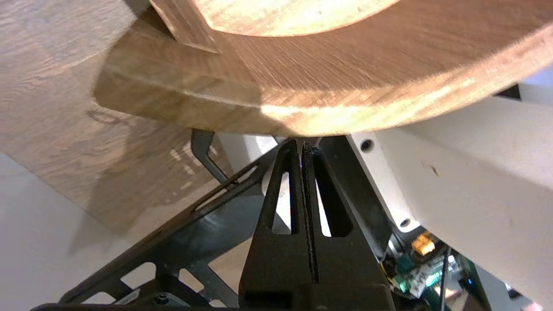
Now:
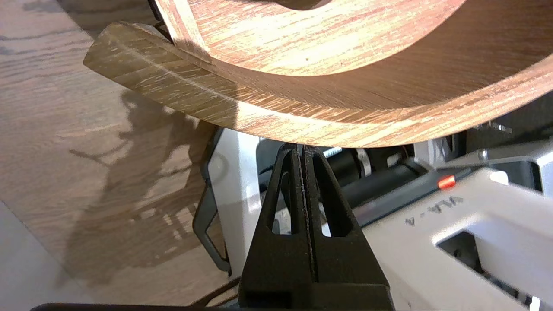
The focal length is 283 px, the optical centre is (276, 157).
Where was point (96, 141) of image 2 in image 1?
[80, 78]
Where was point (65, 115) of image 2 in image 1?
[36, 51]
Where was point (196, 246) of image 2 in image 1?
[211, 179]
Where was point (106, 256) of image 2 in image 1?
[125, 198]
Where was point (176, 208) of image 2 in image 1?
[181, 142]
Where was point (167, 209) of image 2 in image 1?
[173, 144]
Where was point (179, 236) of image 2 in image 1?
[192, 170]
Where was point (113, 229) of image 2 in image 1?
[123, 170]
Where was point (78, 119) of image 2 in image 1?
[52, 55]
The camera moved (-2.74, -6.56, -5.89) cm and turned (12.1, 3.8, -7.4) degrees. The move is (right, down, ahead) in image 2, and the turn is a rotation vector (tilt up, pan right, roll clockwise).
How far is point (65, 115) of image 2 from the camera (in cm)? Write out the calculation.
In image 1: (36, 51)
Lens distortion: small
With the camera's turn undone = (36, 51) rotated by (-12.1, -3.8, 7.4) degrees = (32, 81)
Disparity in y = 81 - 115 = -34 px
Pixels from centre = 81 - 157 = -76 px
Depth = (focal length · move down - pixels from centre · move ahead) / disparity = (283 · (-6.56) - (-76) · (-5.89)) / (-34) = (-1856.48 - 447.64) / (-34) = -2304.12 / (-34) = 67.8 cm
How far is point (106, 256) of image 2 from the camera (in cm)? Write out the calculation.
In image 1: (125, 198)
Lens distortion: small
With the camera's turn undone = (125, 198) rotated by (-12.1, -3.8, 7.4) degrees = (83, 241)
Disparity in x = 83 - 106 = -23 px
Pixels from centre = 83 - 276 = -193 px
Depth = (focal length · move right - pixels from centre · move ahead) / disparity = (283 · (-2.74) - (-193) · (-5.89)) / (-23) = (-775.42 - 1136.77) / (-23) = -1912.19 / (-23) = 83.1 cm
